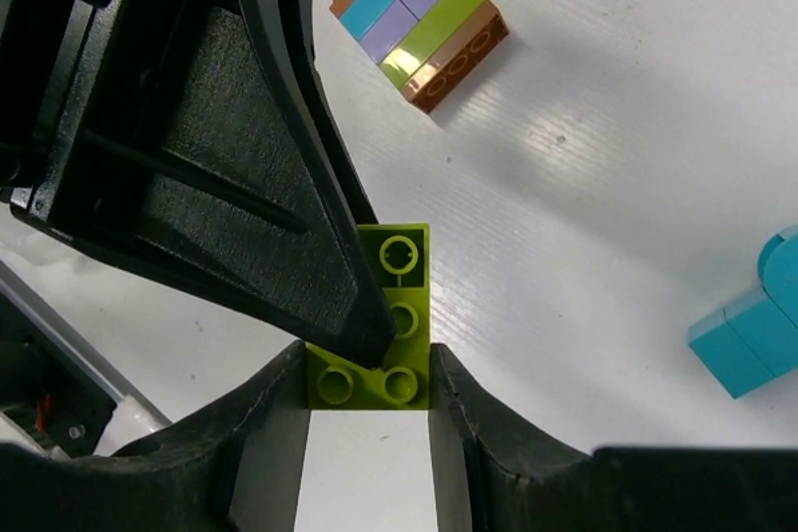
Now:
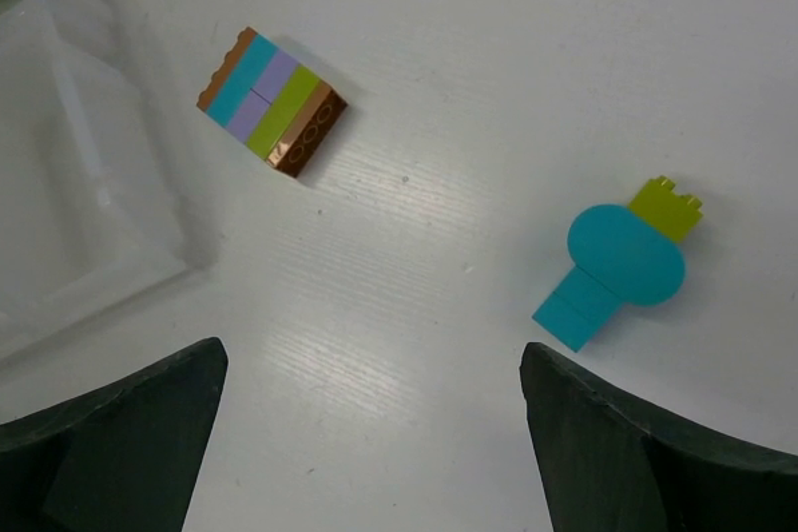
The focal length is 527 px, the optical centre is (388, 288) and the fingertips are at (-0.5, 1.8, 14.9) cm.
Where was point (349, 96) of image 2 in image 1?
[514, 23]
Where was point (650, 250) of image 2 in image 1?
out of view
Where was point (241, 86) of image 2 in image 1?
out of view
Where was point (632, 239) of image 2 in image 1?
out of view
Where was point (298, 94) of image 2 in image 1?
[455, 13]
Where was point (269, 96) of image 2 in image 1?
[418, 11]
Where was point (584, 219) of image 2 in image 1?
[795, 247]
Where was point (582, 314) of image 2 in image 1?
[759, 357]
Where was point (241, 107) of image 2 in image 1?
[381, 19]
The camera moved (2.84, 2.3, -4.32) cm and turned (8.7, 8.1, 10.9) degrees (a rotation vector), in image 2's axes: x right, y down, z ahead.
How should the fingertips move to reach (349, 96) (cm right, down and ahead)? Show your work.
Same point in image 1: (514, 23)
Lens distortion: small
Corrected for the turn = (514, 23) rotated by (-8.7, -8.1, -10.9) degrees = (392, 109)
Parallax in x = 392 - 349 = 43 px
Pixels from centre = 392 - 388 = 4 px
Depth = (focal length · move right - pixels from centre · move ahead) / parallax = (527 · 2.84 - 4 · (-4.32)) / 43 = (1496.68 - (-17.28)) / 43 = 1513.96 / 43 = 35.2 cm
Right of the camera = (x - centre x) · depth / focal length = (349 - 388) · 35.2 / 527 = -2.6 cm
Down from the camera = (y - centre y) · depth / focal length = (96 - 288) · 35.2 / 527 = -12.8 cm
From the fingertips = (right, down, depth) - fingertips = (-2.6, -12.8, 35.2) - (-0.5, 1.8, 14.9) = (-2.1, -14.6, 20.3) cm
Between the fingers? no
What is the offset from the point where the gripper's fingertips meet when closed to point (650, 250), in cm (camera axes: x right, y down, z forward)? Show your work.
Same point in image 1: out of view, so can't triangulate
Estimated depth ≈ 26.7 cm
Right of the camera = (x - centre x) · depth / focal length = (650 - 388) · 26.7 / 527 = 13.3 cm
Down from the camera = (y - centre y) · depth / focal length = (250 - 288) · 26.7 / 527 = -1.9 cm
From the fingertips = (right, down, depth) - fingertips = (13.3, -1.9, 26.7) - (-0.5, 1.8, 14.9) = (13.8, -3.7, 11.8) cm
Between the fingers? no
